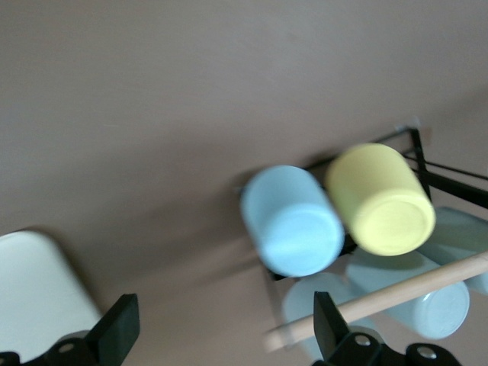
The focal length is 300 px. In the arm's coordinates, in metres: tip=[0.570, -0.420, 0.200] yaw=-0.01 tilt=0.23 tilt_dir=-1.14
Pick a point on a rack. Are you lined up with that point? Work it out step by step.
Rack: at (415, 149)
Going straight down, the gripper lands at: (220, 189)
Offset right in the image ≈ 0.247 m
Offset up in the image ≈ 0.040 m
Image right, in the arm's axes = (cos(yaw), sin(yaw)) = (cos(-0.01), sin(-0.01)) = (1.000, -0.010)
Image up, in the arm's axes = (-sin(yaw), cos(yaw)) = (0.010, 1.000)
Move = offset right * image right + offset up * image up = 0.247 * (1.000, -0.010) + 0.040 * (0.010, 1.000) = (0.247, 0.038) m
Target = tip + move = (0.570, -0.420) + (0.247, 0.038) = (0.817, -0.382) m
Distance to move = sqrt(0.247^2 + 0.038^2) = 0.250 m
Lined up (within 0.02 m)? 0.250 >= 0.02, so no
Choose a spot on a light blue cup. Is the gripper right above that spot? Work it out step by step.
Light blue cup: at (291, 221)
Going straight down, the gripper lands at: (220, 189)
Offset right in the image ≈ 0.052 m
Offset up in the image ≈ 0.016 m, ignoring height (the point only appears below the landing spot because of the viewpoint)
Image right, in the arm's axes = (cos(yaw), sin(yaw)) = (cos(-0.01), sin(-0.01)) = (1.000, -0.010)
Image up, in the arm's axes = (-sin(yaw), cos(yaw)) = (0.010, 1.000)
Move = offset right * image right + offset up * image up = 0.052 * (1.000, -0.010) + 0.016 * (0.010, 1.000) = (0.052, 0.015) m
Target = tip + move = (0.570, -0.420) + (0.052, 0.015) = (0.622, -0.405) m
Distance to move = sqrt(0.052^2 + 0.015^2) = 0.054 m
Lined up (within 0.02 m)? 0.054 >= 0.02, so no
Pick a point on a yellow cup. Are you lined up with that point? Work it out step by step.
Yellow cup: at (380, 198)
Going straight down, the gripper lands at: (220, 189)
Offset right in the image ≈ 0.110 m
Offset up in the image ≈ 0.038 m, ignoring height (the point only appears below the landing spot because of the viewpoint)
Image right, in the arm's axes = (cos(yaw), sin(yaw)) = (cos(-0.01), sin(-0.01)) = (1.000, -0.010)
Image up, in the arm's axes = (-sin(yaw), cos(yaw)) = (0.010, 1.000)
Move = offset right * image right + offset up * image up = 0.110 * (1.000, -0.010) + 0.038 * (0.010, 1.000) = (0.110, 0.037) m
Target = tip + move = (0.570, -0.420) + (0.110, 0.037) = (0.680, -0.383) m
Distance to move = sqrt(0.110^2 + 0.037^2) = 0.116 m
Lined up (within 0.02 m)? 0.116 >= 0.02, so no
